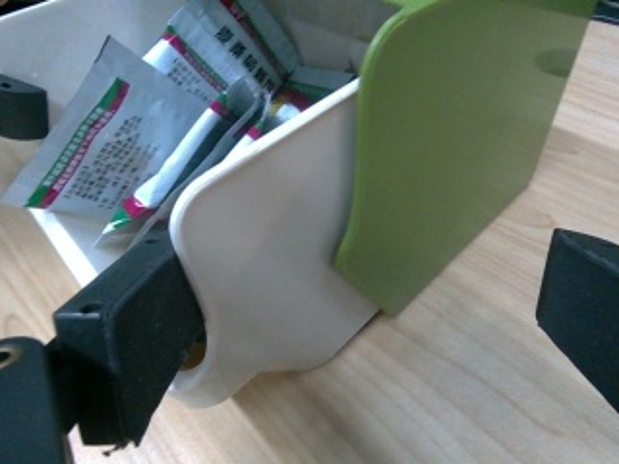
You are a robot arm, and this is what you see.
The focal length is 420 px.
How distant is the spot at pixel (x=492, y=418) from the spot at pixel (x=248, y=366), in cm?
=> 9.5
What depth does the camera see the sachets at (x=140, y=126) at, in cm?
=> 15.8
